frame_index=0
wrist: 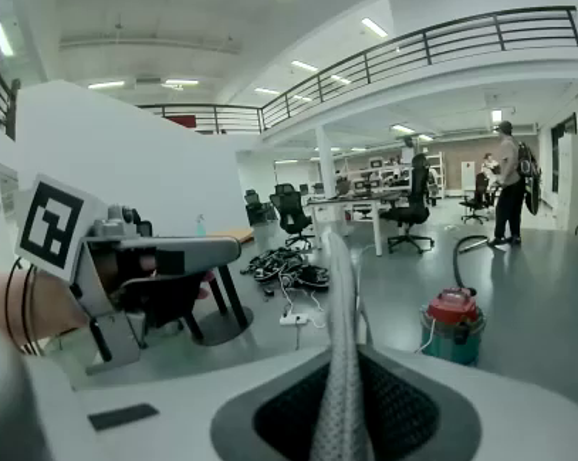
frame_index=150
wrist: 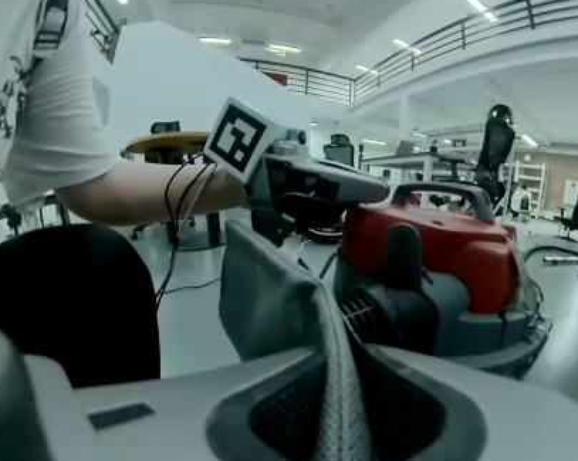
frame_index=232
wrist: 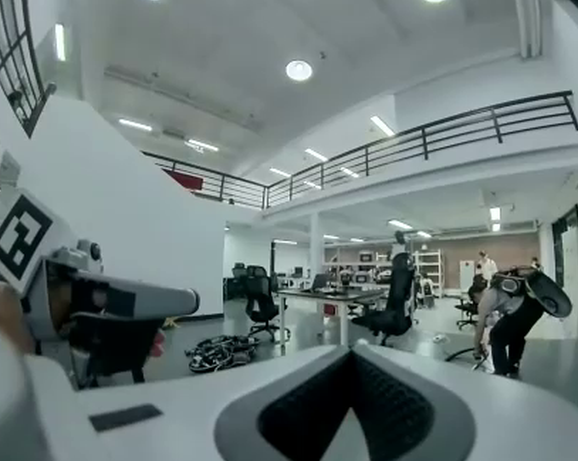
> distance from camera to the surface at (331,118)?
About 5.29 m.
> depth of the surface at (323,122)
About 5.60 m.
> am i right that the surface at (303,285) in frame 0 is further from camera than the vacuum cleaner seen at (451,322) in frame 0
Yep.
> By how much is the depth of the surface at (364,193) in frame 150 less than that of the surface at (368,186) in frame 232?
3.62 m.
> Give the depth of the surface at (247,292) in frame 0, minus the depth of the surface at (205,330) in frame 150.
1.67 m.
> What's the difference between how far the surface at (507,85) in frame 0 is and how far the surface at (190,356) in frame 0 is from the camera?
About 0.31 m.
